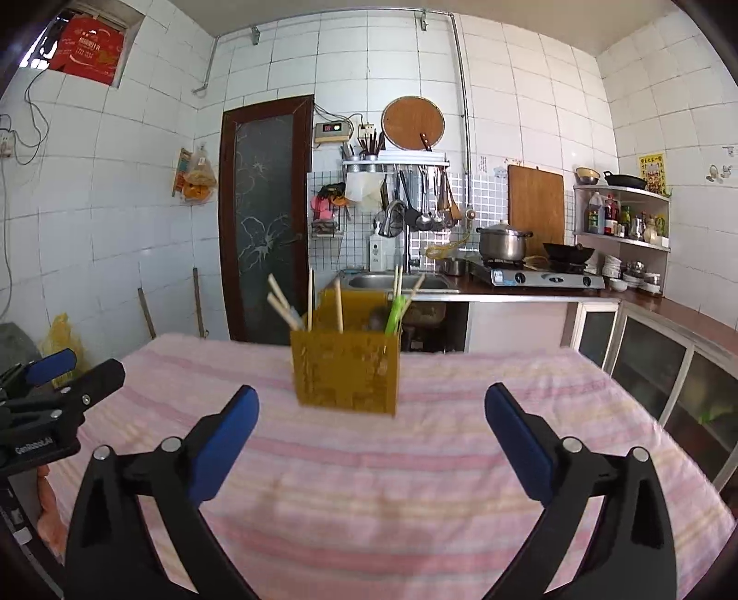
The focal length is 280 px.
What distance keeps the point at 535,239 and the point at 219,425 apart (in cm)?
186.9

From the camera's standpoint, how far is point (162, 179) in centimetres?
126.7

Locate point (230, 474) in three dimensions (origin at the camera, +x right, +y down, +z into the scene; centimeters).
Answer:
(-16.3, 20.0, 25.9)

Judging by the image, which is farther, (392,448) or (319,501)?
(392,448)

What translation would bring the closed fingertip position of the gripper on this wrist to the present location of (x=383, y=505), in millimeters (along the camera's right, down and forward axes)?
(13, 169, 107)

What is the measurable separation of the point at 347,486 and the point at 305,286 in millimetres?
1551

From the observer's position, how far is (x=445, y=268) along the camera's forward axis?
155.5 cm

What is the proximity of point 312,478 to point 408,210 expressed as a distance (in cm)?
138.8

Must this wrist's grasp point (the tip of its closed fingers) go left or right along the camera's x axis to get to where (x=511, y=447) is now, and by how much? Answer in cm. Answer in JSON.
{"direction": "right", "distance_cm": 4.7}

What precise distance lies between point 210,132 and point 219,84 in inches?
16.11

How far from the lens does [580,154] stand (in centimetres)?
138.4

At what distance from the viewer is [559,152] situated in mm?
1399

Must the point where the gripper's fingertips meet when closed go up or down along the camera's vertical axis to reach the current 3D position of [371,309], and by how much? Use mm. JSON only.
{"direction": "up", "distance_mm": 27}

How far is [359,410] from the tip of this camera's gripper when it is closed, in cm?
29.6

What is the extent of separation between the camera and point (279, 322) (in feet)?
5.97

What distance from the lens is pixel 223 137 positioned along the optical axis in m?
1.49

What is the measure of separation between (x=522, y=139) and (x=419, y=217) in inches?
36.44

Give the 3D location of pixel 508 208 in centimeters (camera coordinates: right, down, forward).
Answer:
(84.6, -57.6, 152.0)

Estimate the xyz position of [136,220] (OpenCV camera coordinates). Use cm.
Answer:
(-127.7, -45.1, 111.1)

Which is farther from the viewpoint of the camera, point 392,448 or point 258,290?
point 258,290

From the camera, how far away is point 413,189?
1472 mm

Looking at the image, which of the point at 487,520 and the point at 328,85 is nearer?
the point at 487,520

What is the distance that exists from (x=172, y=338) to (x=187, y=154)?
154.8 cm

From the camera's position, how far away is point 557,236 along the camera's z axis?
151.8 centimetres

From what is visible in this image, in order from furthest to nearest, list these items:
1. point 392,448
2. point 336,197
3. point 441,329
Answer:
point 336,197
point 441,329
point 392,448

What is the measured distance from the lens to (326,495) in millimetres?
248

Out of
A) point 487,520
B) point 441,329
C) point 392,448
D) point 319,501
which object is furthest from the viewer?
point 441,329
